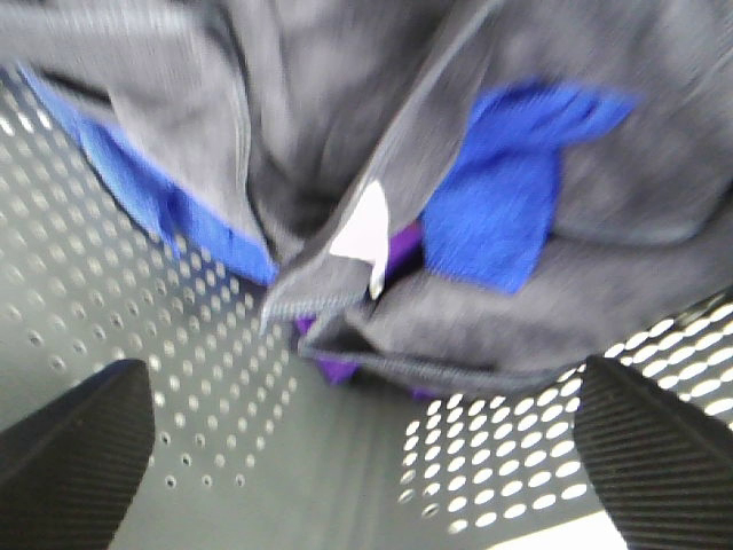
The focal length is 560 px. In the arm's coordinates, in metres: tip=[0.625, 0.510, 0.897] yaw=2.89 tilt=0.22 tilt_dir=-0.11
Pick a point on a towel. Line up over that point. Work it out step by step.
Towel: at (331, 91)
Going straight down, the gripper lands at: (420, 231)
Error right in the picture: about -0.034 m
Error up in the picture: about 0.051 m
Picture right, in the arm's axes = (cos(yaw), sin(yaw)) = (cos(2.89), sin(2.89)) = (-0.969, 0.249)
Picture up, in the arm's axes = (-sin(yaw), cos(yaw)) = (-0.249, -0.969)
Move = error right * picture right + error up * picture up = -0.034 * (-0.969, 0.249) + 0.051 * (-0.249, -0.969) = (0.020, -0.058) m
Target = tip + move = (0.625, 0.510) + (0.020, -0.058) = (0.645, 0.452) m
Distance to move = sqrt(0.020^2 + (-0.058)^2) = 0.061 m
Lined up before moving (within 0.02 m)? 0.061 >= 0.02, so no
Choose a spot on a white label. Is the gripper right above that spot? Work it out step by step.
White label: at (364, 224)
Going straight down, the gripper lands at: (420, 231)
Error right in the picture: about -0.012 m
Error up in the picture: about 0.020 m
Picture right, in the arm's axes = (cos(yaw), sin(yaw)) = (cos(2.89), sin(2.89)) = (-0.969, 0.249)
Picture up, in the arm's axes = (-sin(yaw), cos(yaw)) = (-0.249, -0.969)
Move = error right * picture right + error up * picture up = -0.012 * (-0.969, 0.249) + 0.020 * (-0.249, -0.969) = (0.007, -0.022) m
Target = tip + move = (0.625, 0.510) + (0.007, -0.022) = (0.632, 0.488) m
Distance to move = sqrt(0.007^2 + (-0.022)^2) = 0.023 m
Lined up (within 0.02 m)? 0.023 >= 0.02, so no
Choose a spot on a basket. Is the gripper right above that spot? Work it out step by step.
Basket: at (92, 262)
Going straight down, the gripper lands at: (420, 231)
Error right in the picture: about -0.114 m
Error up in the picture: about -0.010 m
Picture right, in the arm's axes = (cos(yaw), sin(yaw)) = (cos(2.89), sin(2.89)) = (-0.969, 0.249)
Picture up, in the arm's axes = (-sin(yaw), cos(yaw)) = (-0.249, -0.969)
Move = error right * picture right + error up * picture up = -0.114 * (-0.969, 0.249) + (-0.010) * (-0.249, -0.969) = (0.113, -0.019) m
Target = tip + move = (0.625, 0.510) + (0.113, -0.019) = (0.738, 0.491) m
Distance to move = sqrt(0.113^2 + (-0.019)^2) = 0.115 m
Lined up (within 0.02 m)? 0.115 >= 0.02, so no
